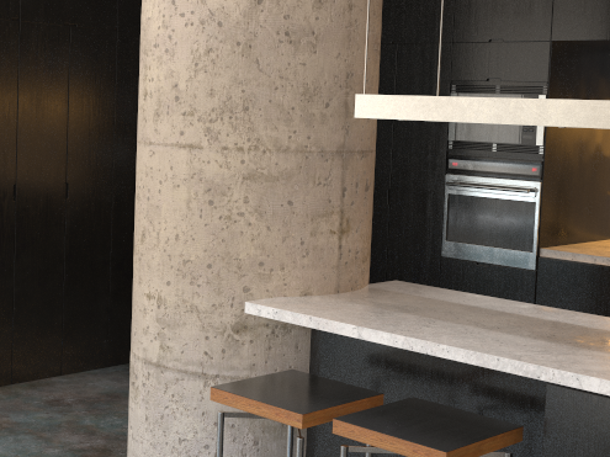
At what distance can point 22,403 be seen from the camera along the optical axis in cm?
613

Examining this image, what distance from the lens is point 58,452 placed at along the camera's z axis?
532cm

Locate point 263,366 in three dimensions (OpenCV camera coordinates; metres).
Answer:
(-0.18, 0.57, 4.54)

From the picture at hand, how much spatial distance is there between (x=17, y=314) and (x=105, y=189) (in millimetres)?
980

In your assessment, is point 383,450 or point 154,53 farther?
point 154,53

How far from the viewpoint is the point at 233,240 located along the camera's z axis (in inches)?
176

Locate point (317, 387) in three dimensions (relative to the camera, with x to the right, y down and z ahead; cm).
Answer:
(4, 59, 409)

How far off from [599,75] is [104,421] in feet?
12.1

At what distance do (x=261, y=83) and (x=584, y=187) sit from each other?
3212 millimetres

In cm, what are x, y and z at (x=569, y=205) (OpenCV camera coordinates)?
(162, -15, 685)

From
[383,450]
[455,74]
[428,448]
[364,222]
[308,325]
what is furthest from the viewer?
[455,74]

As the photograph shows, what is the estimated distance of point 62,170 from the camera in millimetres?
6610

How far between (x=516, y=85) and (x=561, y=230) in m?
0.93

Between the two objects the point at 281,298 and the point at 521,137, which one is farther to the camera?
the point at 521,137

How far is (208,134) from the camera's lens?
4.46m

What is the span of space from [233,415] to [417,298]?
3.40 ft

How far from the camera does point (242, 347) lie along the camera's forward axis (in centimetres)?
453

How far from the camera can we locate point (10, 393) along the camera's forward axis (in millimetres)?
6311

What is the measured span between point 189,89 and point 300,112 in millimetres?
469

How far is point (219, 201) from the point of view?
447cm

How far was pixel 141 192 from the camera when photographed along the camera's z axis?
4.76 m

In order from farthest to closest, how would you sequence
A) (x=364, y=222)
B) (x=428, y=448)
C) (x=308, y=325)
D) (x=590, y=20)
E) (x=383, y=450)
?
(x=590, y=20) → (x=364, y=222) → (x=308, y=325) → (x=383, y=450) → (x=428, y=448)

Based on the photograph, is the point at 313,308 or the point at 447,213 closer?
the point at 313,308
